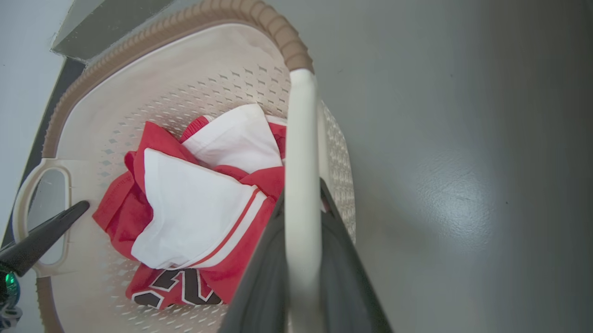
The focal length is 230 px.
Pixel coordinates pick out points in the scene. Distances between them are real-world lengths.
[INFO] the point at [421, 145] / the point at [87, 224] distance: 13.3 inches.
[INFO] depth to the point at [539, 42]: 6.3 inches.
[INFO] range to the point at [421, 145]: 7.5 inches.
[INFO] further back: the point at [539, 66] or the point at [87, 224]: The point at [87, 224].
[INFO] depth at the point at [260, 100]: 7.9 inches.
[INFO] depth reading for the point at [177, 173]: 8.3 inches.
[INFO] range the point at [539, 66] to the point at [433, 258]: 6.5 inches.
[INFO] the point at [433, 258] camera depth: 7.1 inches.
